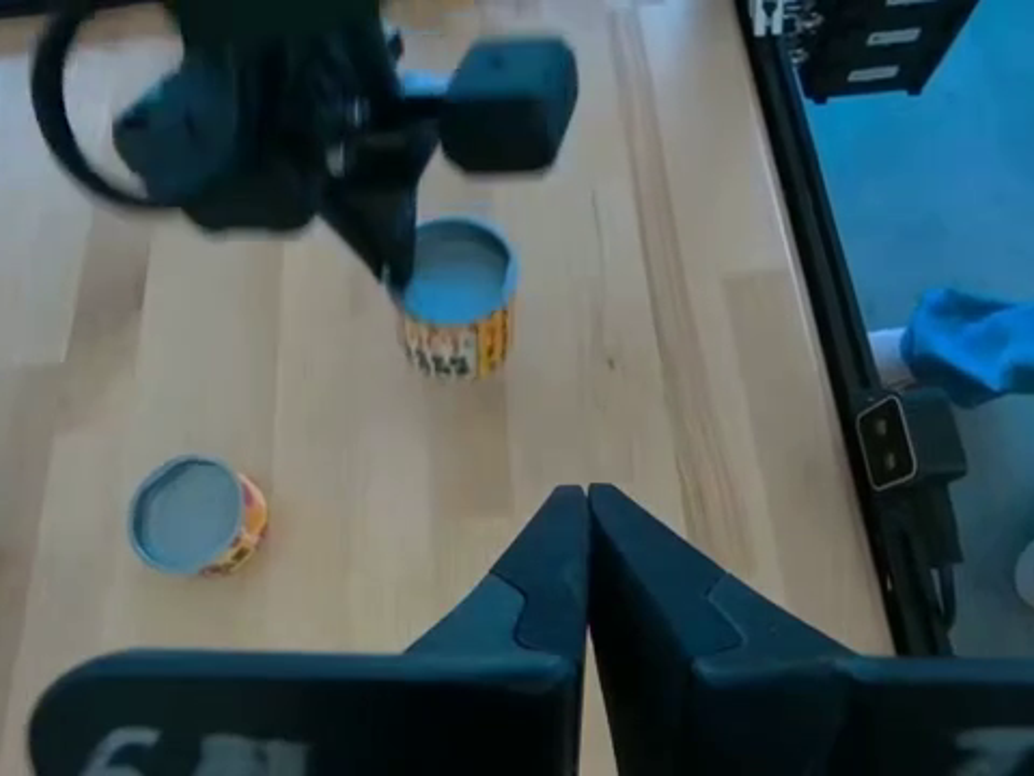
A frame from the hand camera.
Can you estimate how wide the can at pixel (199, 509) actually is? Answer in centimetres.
7.1 cm
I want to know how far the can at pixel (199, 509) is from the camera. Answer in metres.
0.377 m
